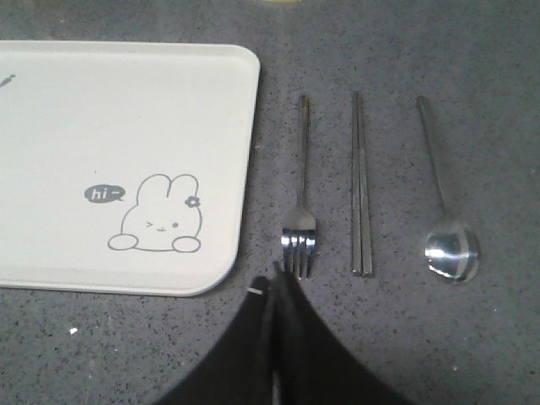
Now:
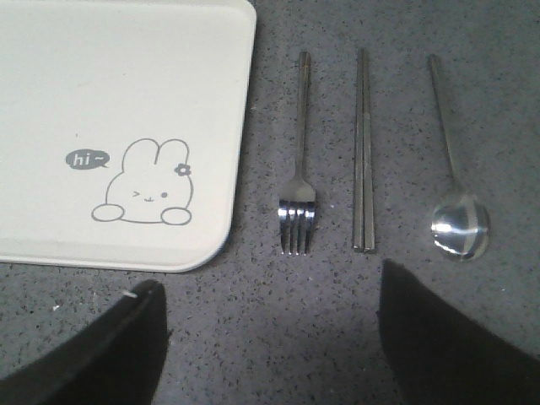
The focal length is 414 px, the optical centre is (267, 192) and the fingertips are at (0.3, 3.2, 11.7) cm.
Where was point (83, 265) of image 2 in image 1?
[99, 290]
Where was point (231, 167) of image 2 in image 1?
[237, 199]
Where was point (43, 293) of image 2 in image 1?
[62, 317]
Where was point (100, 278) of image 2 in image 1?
[115, 302]
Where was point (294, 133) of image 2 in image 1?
[295, 168]
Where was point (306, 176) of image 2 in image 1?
[307, 207]
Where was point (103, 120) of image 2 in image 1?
[119, 158]
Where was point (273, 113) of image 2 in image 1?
[276, 150]
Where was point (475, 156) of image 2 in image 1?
[464, 187]
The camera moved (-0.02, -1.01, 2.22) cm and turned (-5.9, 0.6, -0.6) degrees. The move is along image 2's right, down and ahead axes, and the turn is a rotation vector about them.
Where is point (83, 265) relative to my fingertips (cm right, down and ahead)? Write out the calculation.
Match in image 1: (99, 290)
Lens distortion: small
With the camera's turn undone = (99, 290) rotated by (5.9, -0.6, 0.6) degrees = (96, 244)
Parallax in y = 244 - 265 = -21 px
Pixels from centre = 244 - 192 = 52 px
Depth = (focal length * move down - pixels from centre * move ahead) / parallax = (414 * (-1.01) - 52 * 2.22) / (-21) = (-418.14 - 115.44) / (-21) = -533.58 / (-21) = 25.4 cm
Right of the camera = (x - centre x) * depth / focal length = (83 - 267) * 25.4 / 414 = -11.3 cm
Down from the camera = (y - centre y) * depth / focal length = (265 - 192) * 25.4 / 414 = 4.5 cm
From the fingertips = (right, down, depth) - fingertips = (-11.3, 4.5, 25.4) - (0.3, 3.2, 11.7) = (-11.6, 1.3, 13.7) cm
If I closed now, would that point be between the fingertips? no
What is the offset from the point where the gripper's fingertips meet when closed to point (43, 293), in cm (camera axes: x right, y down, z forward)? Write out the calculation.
Match in image 1: (62, 317)
Lens distortion: small
With the camera's turn undone = (62, 317) rotated by (5.9, -0.6, 0.6) degrees = (61, 270)
Parallax in y = 270 - 293 = -23 px
Pixels from centre = 270 - 192 = 78 px
Depth = (focal length * move down - pixels from centre * move ahead) / parallax = (414 * (-1.01) - 78 * 2.22) / (-23) = (-418.14 - 173.16) / (-23) = -591.3 / (-23) = 25.7 cm
Right of the camera: about -13.7 cm
Down from the camera: about 6.2 cm
From the fingertips = (right, down, depth) - fingertips = (-13.7, 6.2, 25.7) - (0.3, 3.2, 11.7) = (-14.0, 3.0, 14.0) cm
If I closed now, would that point be between the fingertips? no
